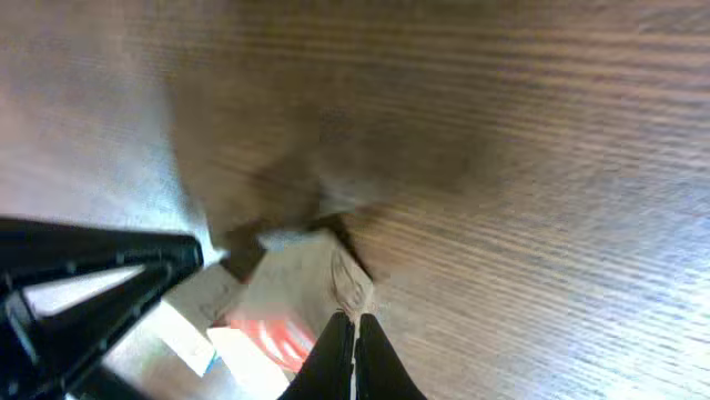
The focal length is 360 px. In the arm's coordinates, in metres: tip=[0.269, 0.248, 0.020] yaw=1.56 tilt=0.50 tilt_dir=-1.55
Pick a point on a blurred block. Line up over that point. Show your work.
Blurred block: at (294, 295)
Spot straight below the gripper: (395, 270)
Gap right in the image ≈ -0.019 m
Gap up in the image ≈ 0.004 m
Image right, in the arm's axes = (cos(yaw), sin(yaw)) = (cos(1.56), sin(1.56)) = (0.011, 1.000)
Image up, in the arm's axes = (-sin(yaw), cos(yaw)) = (-1.000, 0.011)
Move = gap right × image right + gap up × image up = -0.019 × (0.011, 1.000) + 0.004 × (-1.000, 0.011) = (-0.004, -0.019) m
Goal = tip + move = (0.269, 0.248) + (-0.004, -0.019) = (0.265, 0.229) m
Length of the move = √((-0.004)² + (-0.019)²) = 0.019 m
Lined up before the move (within 0.02 m)? 0.019 < 0.02, so yes
